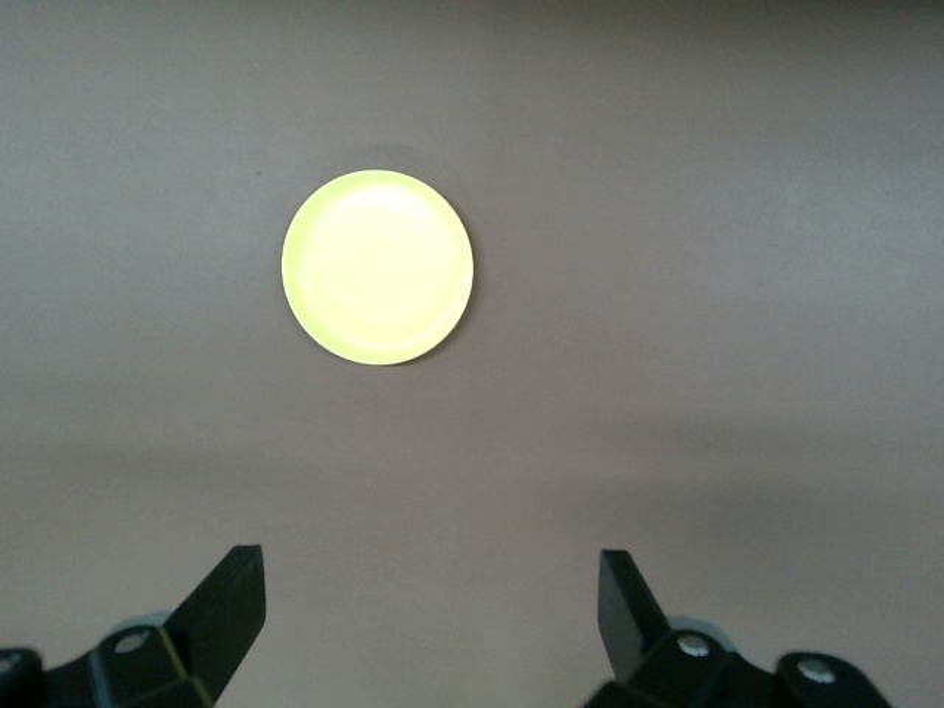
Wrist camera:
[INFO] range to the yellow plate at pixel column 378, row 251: 22 in
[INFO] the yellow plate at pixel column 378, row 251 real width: 7 in
